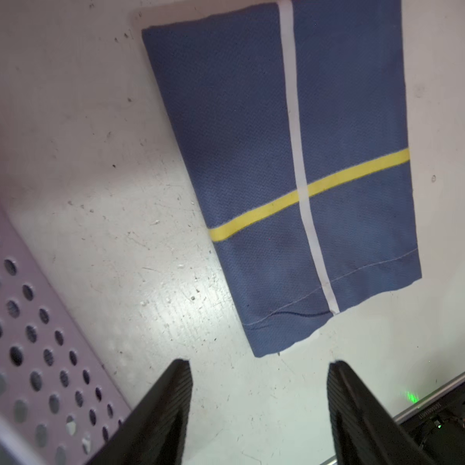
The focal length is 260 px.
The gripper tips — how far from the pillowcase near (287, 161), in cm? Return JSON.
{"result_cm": 12.5}

